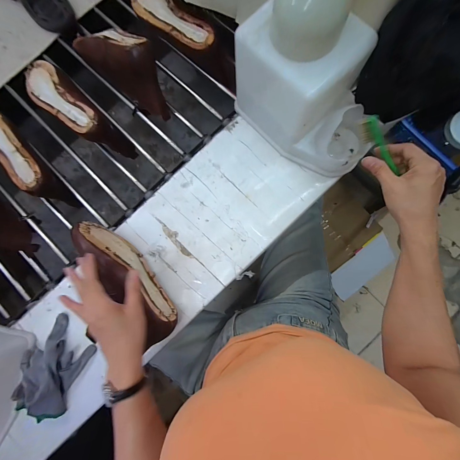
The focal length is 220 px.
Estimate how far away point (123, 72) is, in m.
0.416
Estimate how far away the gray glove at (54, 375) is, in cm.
40.1
